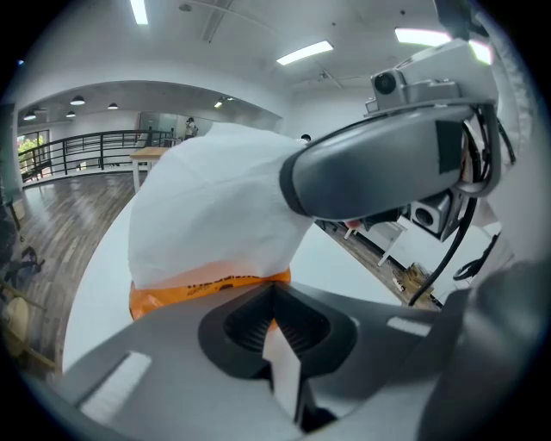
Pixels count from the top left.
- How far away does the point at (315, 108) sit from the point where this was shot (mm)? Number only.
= 2431
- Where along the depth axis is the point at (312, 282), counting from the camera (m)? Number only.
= 0.22
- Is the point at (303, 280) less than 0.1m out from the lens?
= no
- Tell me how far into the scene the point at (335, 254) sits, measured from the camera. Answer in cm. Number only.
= 31
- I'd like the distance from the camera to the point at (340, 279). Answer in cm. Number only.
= 24
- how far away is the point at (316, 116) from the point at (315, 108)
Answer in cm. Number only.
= 23
